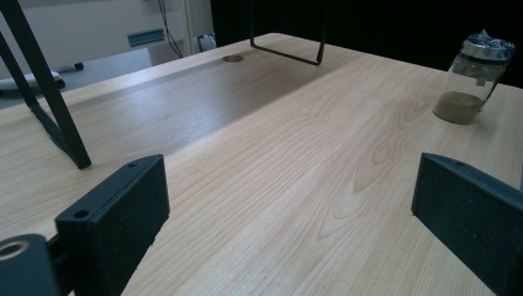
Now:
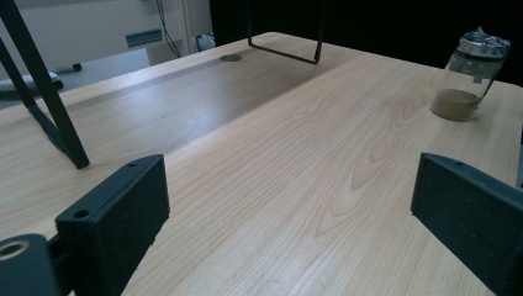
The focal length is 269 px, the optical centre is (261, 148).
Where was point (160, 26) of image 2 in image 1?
[162, 26]
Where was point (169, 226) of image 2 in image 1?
[171, 227]
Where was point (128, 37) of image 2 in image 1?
[130, 37]
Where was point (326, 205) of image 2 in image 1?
[328, 207]
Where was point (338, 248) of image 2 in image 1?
[341, 251]
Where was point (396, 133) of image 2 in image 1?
[399, 136]
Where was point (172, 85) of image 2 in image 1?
[174, 86]
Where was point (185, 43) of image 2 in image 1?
[187, 43]
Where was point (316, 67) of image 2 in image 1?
[318, 68]
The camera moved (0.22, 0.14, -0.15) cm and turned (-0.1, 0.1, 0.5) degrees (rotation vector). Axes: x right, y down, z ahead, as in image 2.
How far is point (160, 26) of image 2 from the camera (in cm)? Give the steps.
In image 1: (162, 26)
Lens distortion: small
With the camera's turn undone = (162, 26) rotated by (0.1, -0.1, -0.5) degrees = (160, 26)
Shift in x = 160 − 160 = 0 px, too small to triangulate
Depth by eye ≈ 170.0 cm
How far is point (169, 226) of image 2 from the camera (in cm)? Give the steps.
In image 1: (171, 227)
Lens distortion: small
With the camera's turn undone = (171, 227) rotated by (0.1, -0.1, -0.5) degrees = (171, 227)
Shift in x = 171 − 169 = 2 px, too small to triangulate
Depth by eye ≈ 29.1 cm
